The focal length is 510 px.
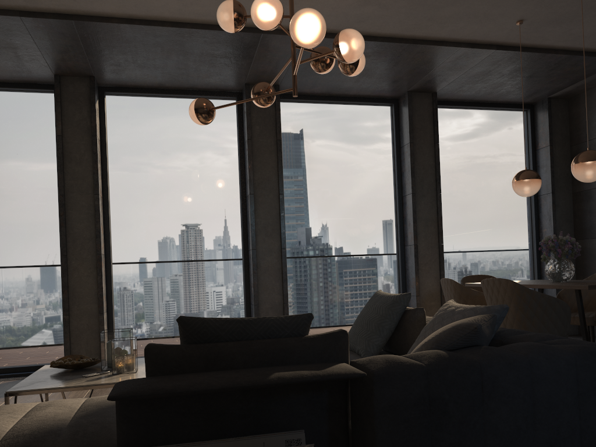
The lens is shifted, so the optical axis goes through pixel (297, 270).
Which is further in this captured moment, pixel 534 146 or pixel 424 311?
pixel 534 146

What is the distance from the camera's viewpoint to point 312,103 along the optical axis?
238 inches

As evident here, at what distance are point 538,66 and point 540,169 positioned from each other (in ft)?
5.24

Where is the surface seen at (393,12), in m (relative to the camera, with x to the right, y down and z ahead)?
(0.79, -2.14, 4.27)

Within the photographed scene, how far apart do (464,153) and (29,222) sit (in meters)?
5.13

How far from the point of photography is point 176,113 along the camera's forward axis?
5689mm

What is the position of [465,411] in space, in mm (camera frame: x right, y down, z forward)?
(600, 506, 1842)

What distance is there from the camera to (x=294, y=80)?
10.7 ft

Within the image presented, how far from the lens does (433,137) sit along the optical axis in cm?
612

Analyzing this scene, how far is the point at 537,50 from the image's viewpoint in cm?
508

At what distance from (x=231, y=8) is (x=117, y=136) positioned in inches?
112

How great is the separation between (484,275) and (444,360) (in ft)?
12.1

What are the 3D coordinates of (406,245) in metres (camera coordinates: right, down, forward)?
(1.32, -0.30, 6.23)

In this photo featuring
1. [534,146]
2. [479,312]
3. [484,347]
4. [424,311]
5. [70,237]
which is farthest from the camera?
[534,146]

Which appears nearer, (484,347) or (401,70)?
(484,347)

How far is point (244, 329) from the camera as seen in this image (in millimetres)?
1970

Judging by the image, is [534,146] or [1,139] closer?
[1,139]

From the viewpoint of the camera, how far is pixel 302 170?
6.02m

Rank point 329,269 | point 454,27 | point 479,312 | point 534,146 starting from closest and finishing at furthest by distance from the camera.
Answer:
1. point 479,312
2. point 454,27
3. point 329,269
4. point 534,146

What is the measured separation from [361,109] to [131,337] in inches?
161

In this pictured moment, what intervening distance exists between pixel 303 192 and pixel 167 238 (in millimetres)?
1637

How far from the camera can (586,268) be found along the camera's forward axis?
20.9ft

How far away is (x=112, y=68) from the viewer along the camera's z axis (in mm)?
5035
